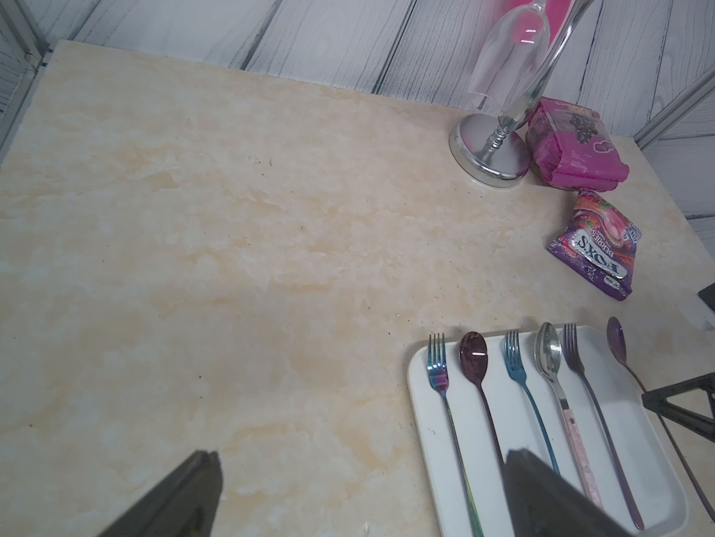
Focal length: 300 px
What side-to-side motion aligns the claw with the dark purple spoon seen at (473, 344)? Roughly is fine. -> 14 cm to the right
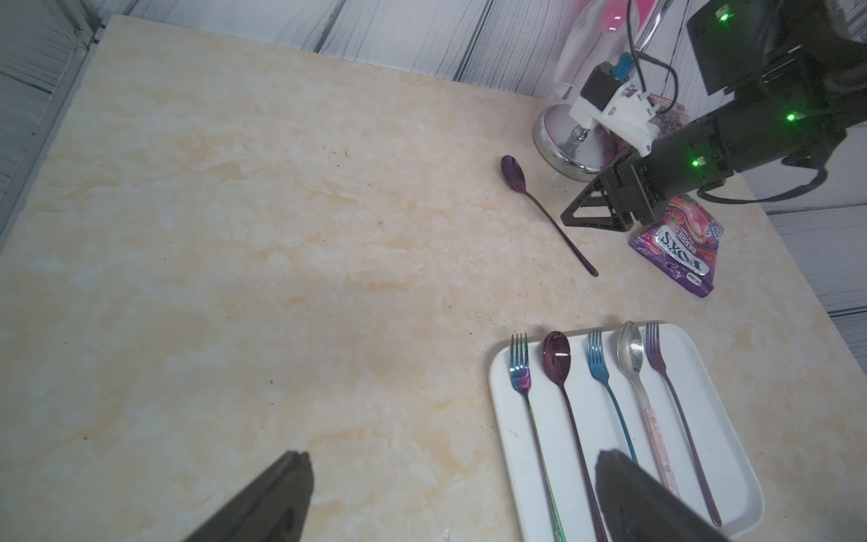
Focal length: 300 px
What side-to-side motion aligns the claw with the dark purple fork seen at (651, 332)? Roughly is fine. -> 27 cm to the right
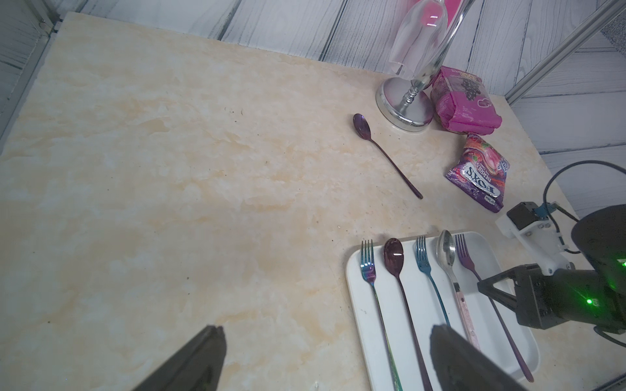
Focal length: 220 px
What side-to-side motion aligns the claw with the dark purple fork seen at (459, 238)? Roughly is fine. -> 26 cm to the right
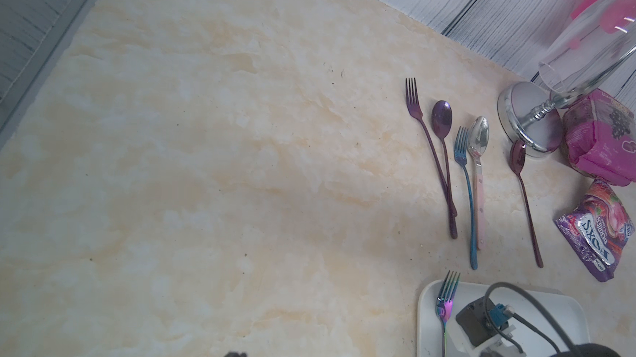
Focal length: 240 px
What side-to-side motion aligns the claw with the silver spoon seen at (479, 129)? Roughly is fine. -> 20 cm to the right
